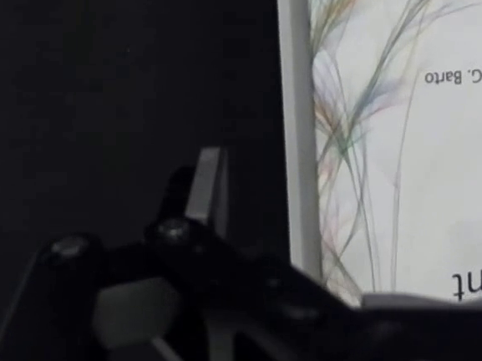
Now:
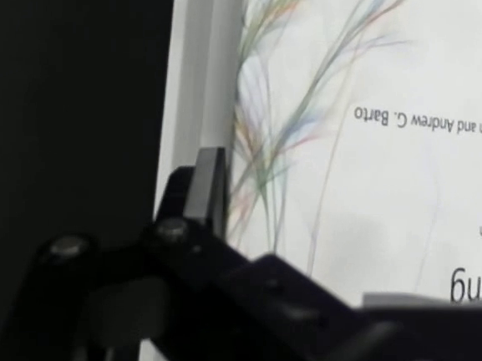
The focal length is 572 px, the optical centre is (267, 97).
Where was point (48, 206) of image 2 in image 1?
[228, 217]
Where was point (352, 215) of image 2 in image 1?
out of view
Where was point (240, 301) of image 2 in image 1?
on the gripper
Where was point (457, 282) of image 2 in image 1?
out of view
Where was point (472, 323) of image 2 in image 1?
on the gripper
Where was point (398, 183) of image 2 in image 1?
out of view
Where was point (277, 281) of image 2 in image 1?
on the gripper
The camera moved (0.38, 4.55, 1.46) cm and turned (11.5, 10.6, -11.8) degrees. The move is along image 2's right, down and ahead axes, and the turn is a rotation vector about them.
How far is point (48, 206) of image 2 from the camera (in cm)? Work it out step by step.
In image 1: (228, 217)
Lens distortion: small
With the camera's turn undone = (228, 217) rotated by (-11.5, -10.6, 11.8) degrees = (74, 327)
Parallax in y = 327 - 206 = 121 px
Pixels from centre = 327 - 97 = 230 px
Depth = (focal length * move down - pixels from centre * move ahead) / parallax = (572 * 4.55 - 230 * 1.46) / 121 = (2602.6 - 335.8) / 121 = 2266.8 / 121 = 18.7 cm
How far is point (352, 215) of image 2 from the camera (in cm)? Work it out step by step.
In image 1: out of view, so can't triangulate
Estimated depth: about 19.6 cm
